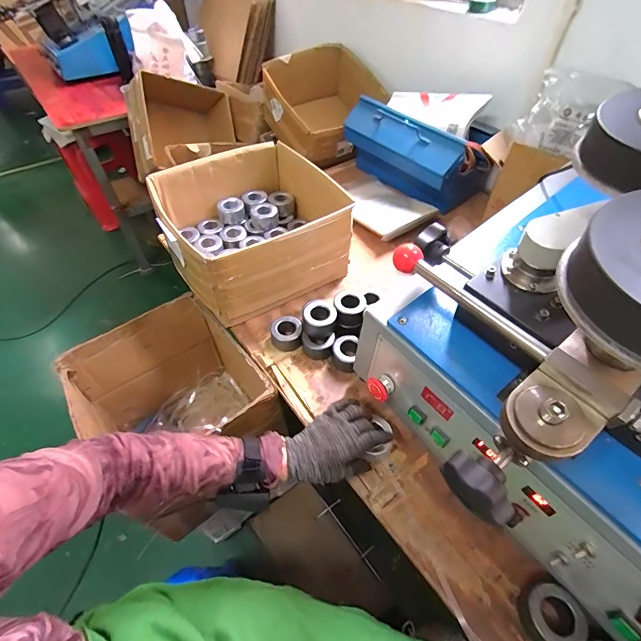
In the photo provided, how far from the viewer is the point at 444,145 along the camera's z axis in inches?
33.09

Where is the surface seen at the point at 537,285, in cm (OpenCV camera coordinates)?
(24.3, -3.9, 40.1)

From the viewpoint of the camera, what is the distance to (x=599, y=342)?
0.773ft

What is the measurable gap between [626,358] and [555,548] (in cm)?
30.6

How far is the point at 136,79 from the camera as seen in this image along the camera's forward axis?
1214 mm

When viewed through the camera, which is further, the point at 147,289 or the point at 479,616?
the point at 147,289

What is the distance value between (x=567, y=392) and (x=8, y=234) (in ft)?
9.085

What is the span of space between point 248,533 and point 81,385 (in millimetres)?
639

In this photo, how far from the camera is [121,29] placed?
1.377m

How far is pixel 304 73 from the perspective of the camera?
120.5 centimetres

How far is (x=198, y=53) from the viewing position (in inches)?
56.36

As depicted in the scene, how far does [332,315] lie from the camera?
0.648 meters

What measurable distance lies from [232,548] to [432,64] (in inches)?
60.71

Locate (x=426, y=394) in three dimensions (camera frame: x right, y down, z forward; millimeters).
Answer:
(142, 99, 479)

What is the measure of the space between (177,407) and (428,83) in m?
1.215

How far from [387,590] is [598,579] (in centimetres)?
68.0

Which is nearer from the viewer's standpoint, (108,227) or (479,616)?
(479,616)

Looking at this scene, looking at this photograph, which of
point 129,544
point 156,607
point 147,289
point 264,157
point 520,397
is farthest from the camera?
point 147,289

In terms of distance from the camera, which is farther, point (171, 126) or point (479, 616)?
point (171, 126)

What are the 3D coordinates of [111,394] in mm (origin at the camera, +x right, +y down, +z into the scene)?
(-459, 161, 783)

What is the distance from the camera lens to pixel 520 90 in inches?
33.64

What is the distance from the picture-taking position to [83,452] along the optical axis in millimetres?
343

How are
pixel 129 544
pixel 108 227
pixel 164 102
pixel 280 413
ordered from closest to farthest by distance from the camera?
pixel 280 413 → pixel 129 544 → pixel 164 102 → pixel 108 227
